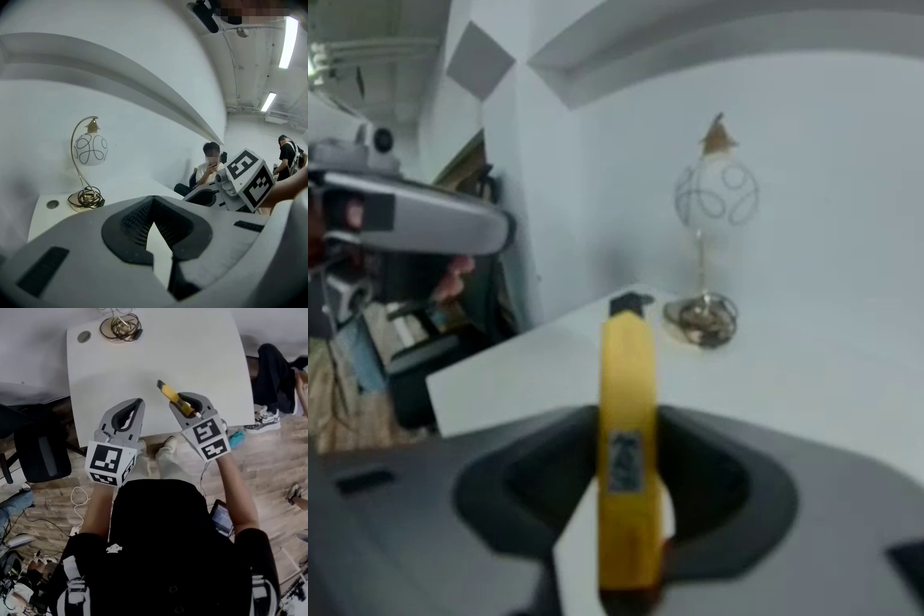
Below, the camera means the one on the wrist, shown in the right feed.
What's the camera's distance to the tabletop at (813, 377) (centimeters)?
That's 34.3 centimeters.
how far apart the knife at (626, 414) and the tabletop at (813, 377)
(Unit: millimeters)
Close to 418 millimeters.
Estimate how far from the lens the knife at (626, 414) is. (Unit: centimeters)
Somewhere near 11.2 centimeters.
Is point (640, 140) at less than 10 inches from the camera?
No.
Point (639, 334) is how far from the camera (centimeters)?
I'd say 12.9 centimeters.
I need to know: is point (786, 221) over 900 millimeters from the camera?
No.
